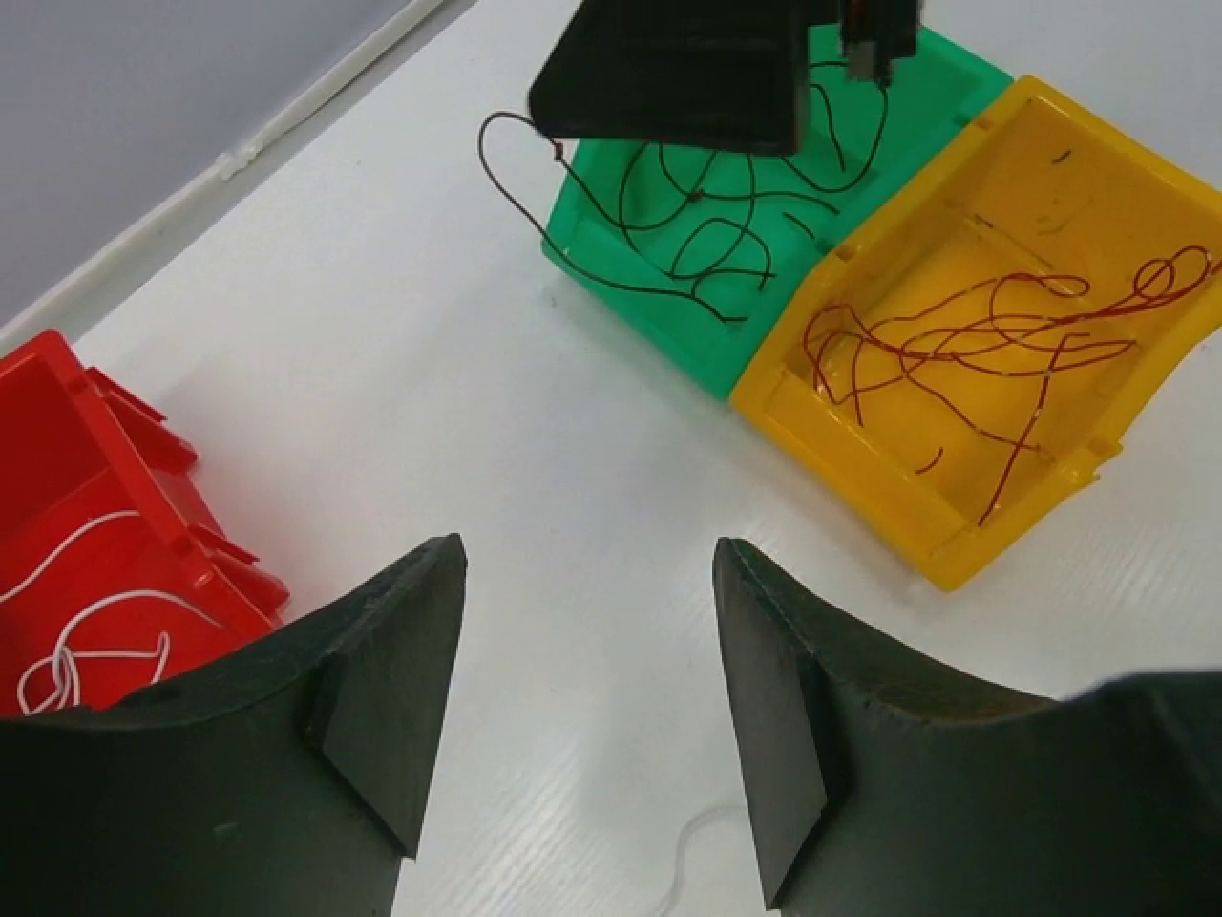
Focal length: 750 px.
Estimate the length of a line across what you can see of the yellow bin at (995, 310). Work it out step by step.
Real span ≈ 18.2 cm
Edge pixels: (845, 497), (1150, 153)
Apparent span = √((1150 − 845)² + (497 − 153)²) = 460 px
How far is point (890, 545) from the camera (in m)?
0.32
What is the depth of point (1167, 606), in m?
0.30
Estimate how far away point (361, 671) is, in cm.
9.2
